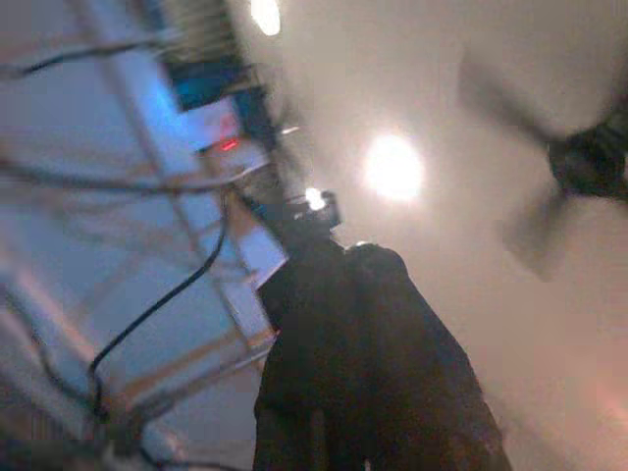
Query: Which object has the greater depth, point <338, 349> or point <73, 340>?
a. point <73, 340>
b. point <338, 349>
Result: a
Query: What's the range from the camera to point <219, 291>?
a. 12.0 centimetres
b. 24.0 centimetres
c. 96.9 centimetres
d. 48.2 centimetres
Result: d
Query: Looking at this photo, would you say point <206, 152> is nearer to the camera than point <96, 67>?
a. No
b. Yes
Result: a
